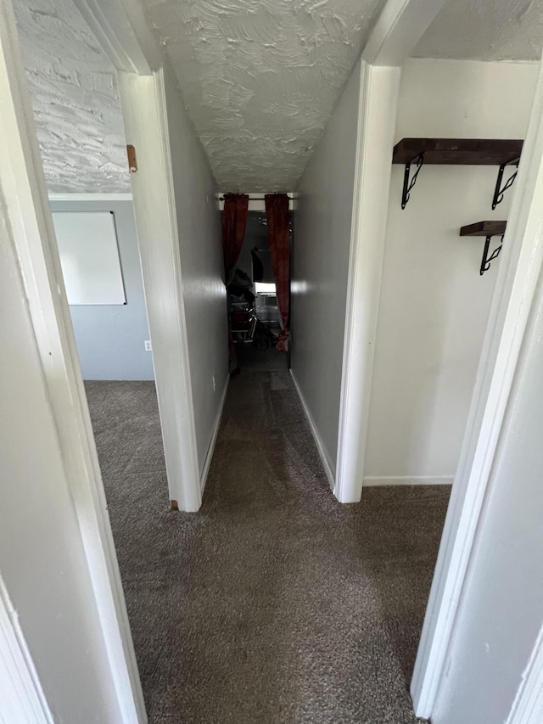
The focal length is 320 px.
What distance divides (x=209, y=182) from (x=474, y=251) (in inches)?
76.1

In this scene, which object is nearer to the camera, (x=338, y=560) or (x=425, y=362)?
(x=338, y=560)

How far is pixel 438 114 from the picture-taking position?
1.38 meters

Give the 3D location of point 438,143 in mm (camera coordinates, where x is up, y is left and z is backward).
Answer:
(852, -652, -1247)

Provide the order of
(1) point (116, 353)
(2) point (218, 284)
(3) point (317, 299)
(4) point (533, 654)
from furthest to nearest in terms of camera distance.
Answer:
(1) point (116, 353) > (2) point (218, 284) > (3) point (317, 299) > (4) point (533, 654)

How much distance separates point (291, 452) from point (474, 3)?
2.22 metres

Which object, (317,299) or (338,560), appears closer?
(338,560)

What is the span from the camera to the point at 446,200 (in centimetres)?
147

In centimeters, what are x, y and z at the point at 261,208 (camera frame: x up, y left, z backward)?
(167, 11, -348)

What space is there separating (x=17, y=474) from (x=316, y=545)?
1.39 m

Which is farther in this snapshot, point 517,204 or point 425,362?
point 425,362

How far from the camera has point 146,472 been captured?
6.79 ft

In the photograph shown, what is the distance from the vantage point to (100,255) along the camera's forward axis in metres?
3.37

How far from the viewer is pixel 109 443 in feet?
7.91

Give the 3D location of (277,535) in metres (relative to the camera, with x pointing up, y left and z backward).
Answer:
(-0.86, -0.03, -1.57)

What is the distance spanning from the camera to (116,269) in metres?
3.42

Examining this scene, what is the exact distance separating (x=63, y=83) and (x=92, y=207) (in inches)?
84.1

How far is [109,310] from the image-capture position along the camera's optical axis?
355 cm

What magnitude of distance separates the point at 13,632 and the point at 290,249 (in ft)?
11.8

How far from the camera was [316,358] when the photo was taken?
2361mm

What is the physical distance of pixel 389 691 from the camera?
991mm

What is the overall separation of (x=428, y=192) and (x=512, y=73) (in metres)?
0.54

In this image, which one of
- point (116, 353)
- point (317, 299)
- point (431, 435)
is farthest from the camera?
point (116, 353)
